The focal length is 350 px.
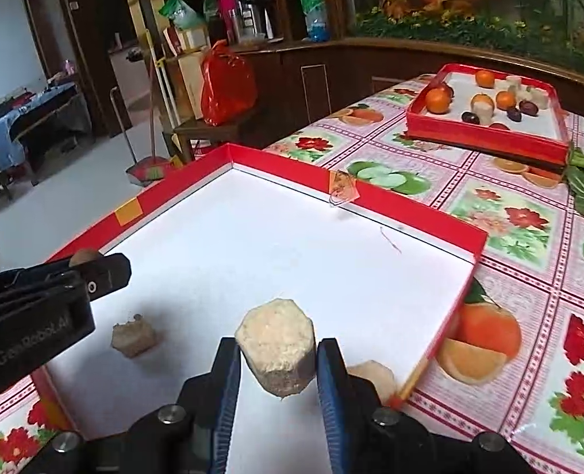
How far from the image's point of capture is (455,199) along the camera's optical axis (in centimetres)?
29.5

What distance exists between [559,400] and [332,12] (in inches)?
57.49

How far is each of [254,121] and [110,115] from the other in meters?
2.58

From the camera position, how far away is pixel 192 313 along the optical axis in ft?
0.72

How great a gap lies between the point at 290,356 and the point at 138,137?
3364mm

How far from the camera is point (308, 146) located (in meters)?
0.39

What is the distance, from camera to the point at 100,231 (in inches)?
10.69

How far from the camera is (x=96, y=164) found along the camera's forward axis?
8.885 ft

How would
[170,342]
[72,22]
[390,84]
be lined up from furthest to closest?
[72,22], [390,84], [170,342]

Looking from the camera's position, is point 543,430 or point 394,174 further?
point 394,174

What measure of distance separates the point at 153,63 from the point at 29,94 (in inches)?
109.58

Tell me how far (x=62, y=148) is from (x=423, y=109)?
402.0 cm

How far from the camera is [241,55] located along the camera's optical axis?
4.455 ft

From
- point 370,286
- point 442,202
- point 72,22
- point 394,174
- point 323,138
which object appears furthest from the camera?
point 72,22

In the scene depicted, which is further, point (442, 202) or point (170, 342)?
point (442, 202)

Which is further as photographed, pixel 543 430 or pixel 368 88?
pixel 368 88

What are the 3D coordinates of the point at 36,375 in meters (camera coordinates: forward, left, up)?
(0.165, 0.158, -0.084)

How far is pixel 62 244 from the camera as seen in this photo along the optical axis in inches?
70.67

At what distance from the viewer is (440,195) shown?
0.30 meters

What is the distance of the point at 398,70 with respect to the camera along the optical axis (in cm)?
120.6

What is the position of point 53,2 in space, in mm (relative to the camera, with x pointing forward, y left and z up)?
(2997, 2976, 3112)

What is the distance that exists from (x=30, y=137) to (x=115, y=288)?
3.84 meters

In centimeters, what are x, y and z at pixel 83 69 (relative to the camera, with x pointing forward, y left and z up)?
(282.2, 206.1, 173.2)
